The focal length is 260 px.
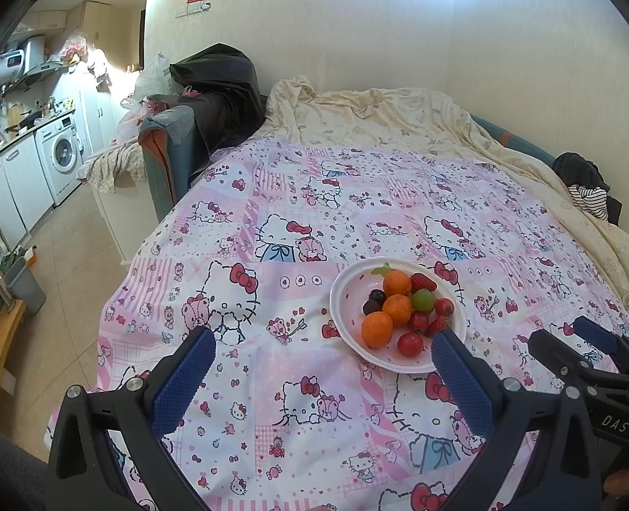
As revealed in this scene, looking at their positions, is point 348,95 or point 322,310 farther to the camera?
point 348,95

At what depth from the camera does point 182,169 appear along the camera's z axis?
1.572 ft

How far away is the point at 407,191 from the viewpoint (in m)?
0.600

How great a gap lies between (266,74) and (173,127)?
118.9 cm

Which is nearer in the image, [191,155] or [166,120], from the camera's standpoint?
[166,120]

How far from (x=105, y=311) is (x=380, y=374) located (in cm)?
34.1

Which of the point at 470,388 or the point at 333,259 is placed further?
the point at 333,259

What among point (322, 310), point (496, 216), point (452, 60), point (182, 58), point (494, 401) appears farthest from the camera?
point (452, 60)

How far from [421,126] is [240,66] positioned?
3.301ft

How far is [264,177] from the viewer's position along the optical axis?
54.9 cm

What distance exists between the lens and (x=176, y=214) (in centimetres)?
38.4

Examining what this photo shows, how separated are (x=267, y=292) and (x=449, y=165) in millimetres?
882

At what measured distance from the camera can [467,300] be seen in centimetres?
36.0

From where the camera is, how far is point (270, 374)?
0.804 ft

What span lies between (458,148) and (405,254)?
942mm

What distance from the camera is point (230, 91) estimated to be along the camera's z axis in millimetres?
919

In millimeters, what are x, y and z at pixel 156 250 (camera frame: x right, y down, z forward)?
(-243, -8, 340)

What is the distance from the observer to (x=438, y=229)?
19.17 inches

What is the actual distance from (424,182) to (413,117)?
34.63 inches

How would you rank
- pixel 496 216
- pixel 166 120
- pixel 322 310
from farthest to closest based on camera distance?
pixel 496 216
pixel 166 120
pixel 322 310

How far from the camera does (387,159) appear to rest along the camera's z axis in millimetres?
805

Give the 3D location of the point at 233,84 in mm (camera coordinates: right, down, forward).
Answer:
(-368, -759, 912)

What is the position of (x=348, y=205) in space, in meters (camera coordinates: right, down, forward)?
(0.074, -0.108, 0.540)
